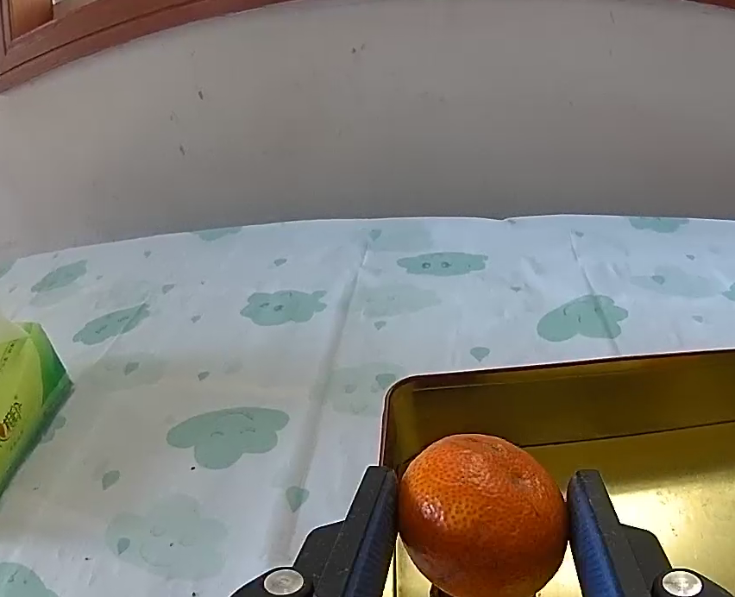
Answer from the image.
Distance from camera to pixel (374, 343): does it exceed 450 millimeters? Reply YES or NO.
NO

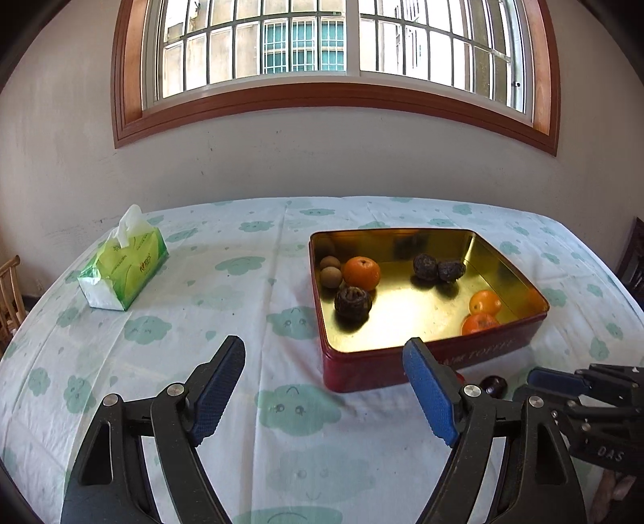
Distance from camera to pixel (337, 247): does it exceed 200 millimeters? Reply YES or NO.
YES

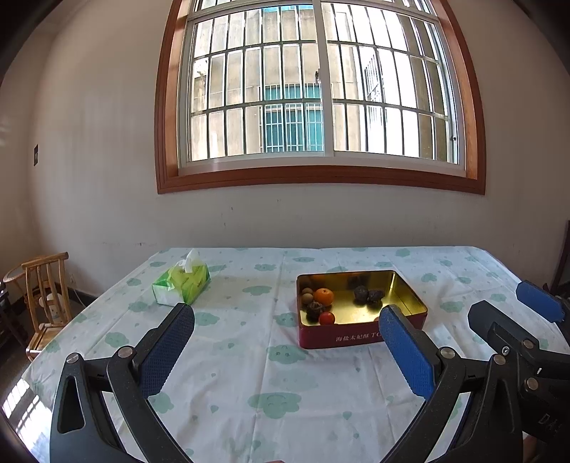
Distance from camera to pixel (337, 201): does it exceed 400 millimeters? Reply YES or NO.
YES

